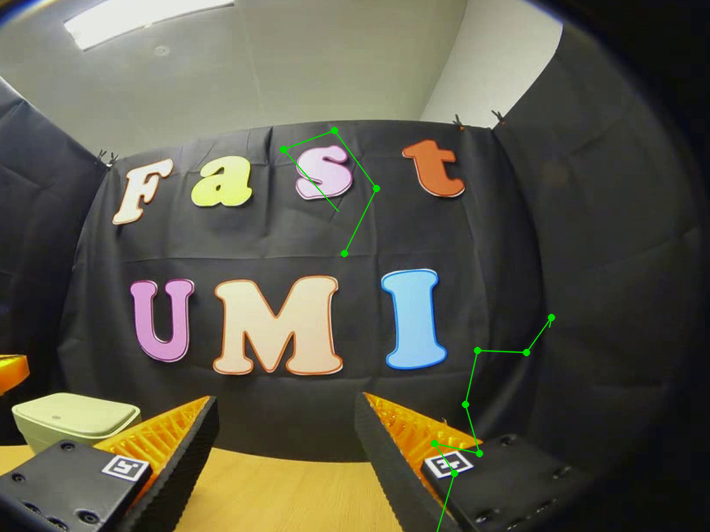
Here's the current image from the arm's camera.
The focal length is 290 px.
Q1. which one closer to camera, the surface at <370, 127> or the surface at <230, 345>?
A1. The surface at <230, 345>.

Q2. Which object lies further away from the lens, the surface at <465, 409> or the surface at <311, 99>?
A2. The surface at <311, 99>.

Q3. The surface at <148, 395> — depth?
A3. 62.8 cm.

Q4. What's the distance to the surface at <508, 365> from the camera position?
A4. 68.3 cm.

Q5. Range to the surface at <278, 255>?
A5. 79.9 cm.

